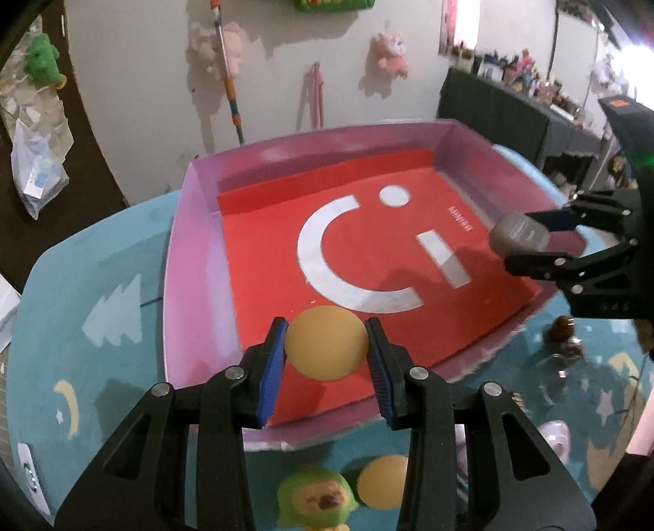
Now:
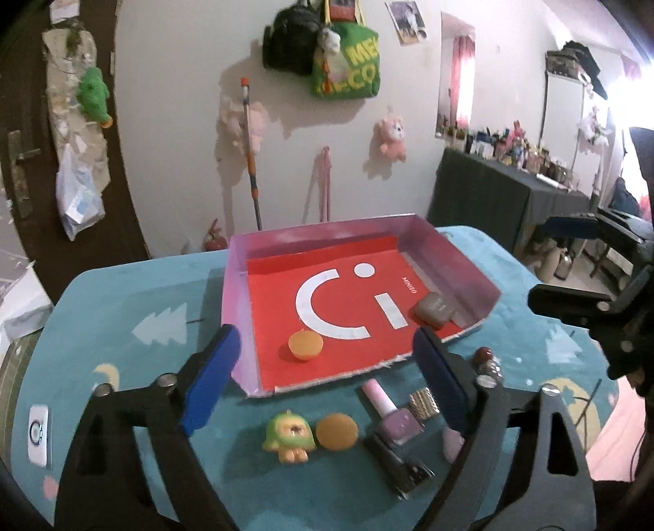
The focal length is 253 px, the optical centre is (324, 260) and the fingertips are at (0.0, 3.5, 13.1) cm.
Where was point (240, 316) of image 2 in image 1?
[212, 285]
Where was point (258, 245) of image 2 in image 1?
[233, 170]
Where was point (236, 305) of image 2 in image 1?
[206, 267]
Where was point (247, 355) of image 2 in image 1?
[226, 352]
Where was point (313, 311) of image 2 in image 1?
[327, 265]
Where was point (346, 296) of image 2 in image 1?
[374, 238]
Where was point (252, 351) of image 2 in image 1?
[234, 343]
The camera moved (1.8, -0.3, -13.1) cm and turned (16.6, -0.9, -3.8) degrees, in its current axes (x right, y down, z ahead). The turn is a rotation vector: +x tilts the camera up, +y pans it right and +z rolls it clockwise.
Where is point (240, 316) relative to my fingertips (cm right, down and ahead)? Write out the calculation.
Same point in image 1: (212, 285)
Lens distortion: small
Without the rotation = (212, 285) rotated by (-16.6, 0.9, 3.8) degrees = (205, 355)
Disparity in y = 355 - 316 = 39 px
Pixels from centre = 355 - 260 = 95 px
Depth = (focal length * move down - pixels from centre * move ahead) / disparity = (253 * (-0.3) - 95 * (-13.1)) / 39 = (-75.9 - (-1244.5)) / 39 = 1168.6 / 39 = 30.0 cm
Right of the camera: about -10.6 cm
Down from the camera: about 7.1 cm
From the fingertips = (right, down, depth) - fingertips = (-10.6, 7.1, 30.0) - (0.0, 3.5, 13.1) = (-10.6, 3.6, 16.9) cm
If I closed now, would that point be between the fingertips? no
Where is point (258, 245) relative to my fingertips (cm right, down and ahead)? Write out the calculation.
Same point in image 1: (233, 170)
Lens distortion: too large to triangulate
Depth by eye: about 37.3 cm
Right of the camera: about -10.0 cm
Down from the camera: about -2.3 cm
From the fingertips = (right, down, depth) - fingertips = (-10.0, -2.3, 37.3) - (0.0, 3.5, 13.1) = (-10.0, -5.8, 24.2) cm
If I closed now, would that point be between the fingertips? no
